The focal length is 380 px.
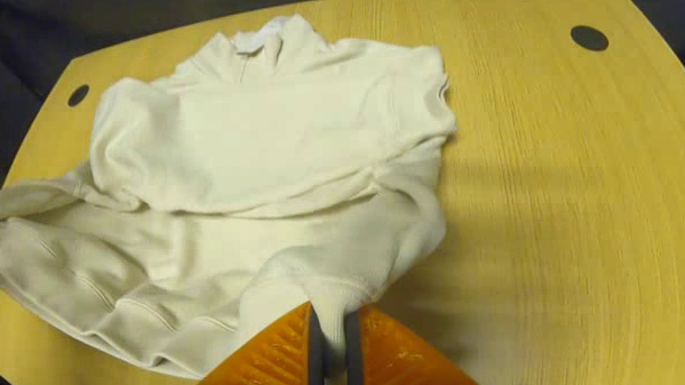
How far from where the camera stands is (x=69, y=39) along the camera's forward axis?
0.582m

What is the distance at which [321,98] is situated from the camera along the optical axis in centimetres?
40.3

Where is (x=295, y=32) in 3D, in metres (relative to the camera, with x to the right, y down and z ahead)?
(-0.066, -0.253, 0.467)

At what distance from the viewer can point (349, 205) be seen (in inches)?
12.97

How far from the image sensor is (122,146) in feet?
1.208

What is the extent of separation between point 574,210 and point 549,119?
11.9 cm

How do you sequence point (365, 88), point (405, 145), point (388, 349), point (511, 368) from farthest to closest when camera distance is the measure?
1. point (365, 88)
2. point (405, 145)
3. point (511, 368)
4. point (388, 349)

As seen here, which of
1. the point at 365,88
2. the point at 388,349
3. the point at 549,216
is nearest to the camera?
the point at 388,349

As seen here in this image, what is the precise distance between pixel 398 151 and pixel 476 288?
0.530 ft

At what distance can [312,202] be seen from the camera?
1.087 ft

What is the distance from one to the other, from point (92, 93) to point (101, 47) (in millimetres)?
186

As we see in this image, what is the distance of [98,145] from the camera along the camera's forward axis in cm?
36.8

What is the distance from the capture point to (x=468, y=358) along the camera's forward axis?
0.260 meters

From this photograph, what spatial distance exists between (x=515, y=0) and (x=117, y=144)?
1.958 ft

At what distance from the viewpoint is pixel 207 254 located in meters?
0.338

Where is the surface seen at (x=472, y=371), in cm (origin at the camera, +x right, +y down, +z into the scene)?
(10.4, 16.8, 25.3)

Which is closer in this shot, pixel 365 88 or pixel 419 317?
pixel 419 317

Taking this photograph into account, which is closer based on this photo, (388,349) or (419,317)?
(388,349)

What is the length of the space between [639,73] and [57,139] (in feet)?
2.977

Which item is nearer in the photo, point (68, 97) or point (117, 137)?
point (117, 137)

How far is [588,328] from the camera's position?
0.795 feet

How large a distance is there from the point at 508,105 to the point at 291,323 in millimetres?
346

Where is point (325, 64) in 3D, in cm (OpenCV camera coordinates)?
(-2.1, -18.0, 42.9)
